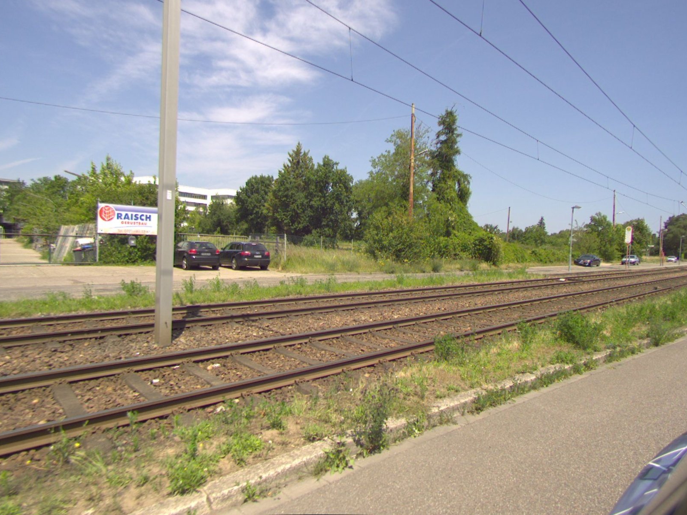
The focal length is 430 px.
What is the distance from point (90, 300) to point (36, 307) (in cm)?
101

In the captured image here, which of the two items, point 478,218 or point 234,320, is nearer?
point 234,320

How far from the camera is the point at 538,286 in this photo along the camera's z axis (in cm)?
1818

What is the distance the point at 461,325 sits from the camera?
29.4 feet

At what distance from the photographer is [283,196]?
224ft

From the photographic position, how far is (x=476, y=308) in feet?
35.3

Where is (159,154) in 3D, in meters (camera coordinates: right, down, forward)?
(-2.73, -1.47, 6.16)

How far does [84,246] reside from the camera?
75.0 feet

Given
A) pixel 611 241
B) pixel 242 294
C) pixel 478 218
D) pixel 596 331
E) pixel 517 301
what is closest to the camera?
pixel 596 331

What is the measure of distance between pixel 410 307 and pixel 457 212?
130 ft

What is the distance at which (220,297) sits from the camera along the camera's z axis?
10.8 metres

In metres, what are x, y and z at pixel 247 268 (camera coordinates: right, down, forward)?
(-5.39, 0.56, 23.60)

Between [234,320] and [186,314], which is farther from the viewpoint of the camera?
[186,314]

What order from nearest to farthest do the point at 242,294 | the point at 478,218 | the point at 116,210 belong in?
the point at 242,294, the point at 116,210, the point at 478,218

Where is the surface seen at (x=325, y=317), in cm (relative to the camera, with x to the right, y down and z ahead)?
(-38, 122, 900)

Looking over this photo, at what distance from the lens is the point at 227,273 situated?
780 inches

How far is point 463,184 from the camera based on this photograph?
5017 centimetres

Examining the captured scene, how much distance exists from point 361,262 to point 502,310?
1497 centimetres

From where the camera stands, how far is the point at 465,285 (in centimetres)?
1720

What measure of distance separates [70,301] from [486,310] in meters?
9.66

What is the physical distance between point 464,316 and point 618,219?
74771 mm

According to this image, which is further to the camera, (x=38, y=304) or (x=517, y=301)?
(x=517, y=301)

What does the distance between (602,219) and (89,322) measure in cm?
7317
